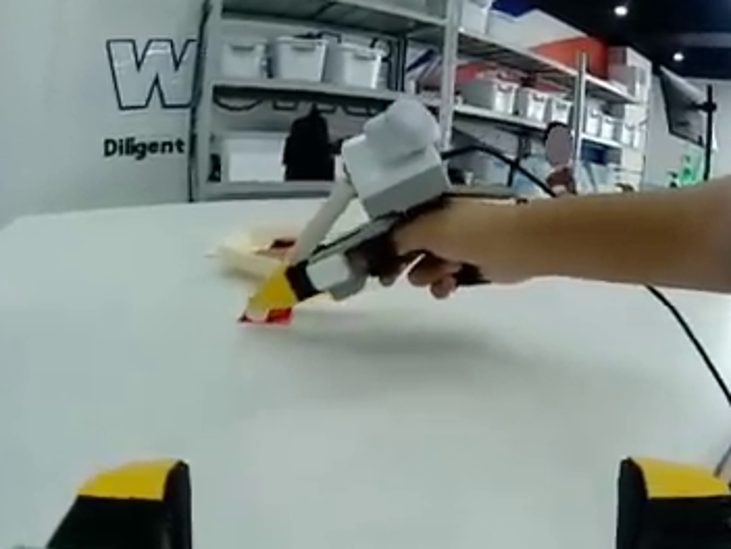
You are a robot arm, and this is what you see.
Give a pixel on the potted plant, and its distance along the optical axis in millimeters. I can't answer that: there isn't a potted plant in the photo.
Which one is closer to the lens, pixel (248, 221) or pixel (194, 267), in this image? pixel (194, 267)
Give the pixel coordinates of the worktop. (350, 439)
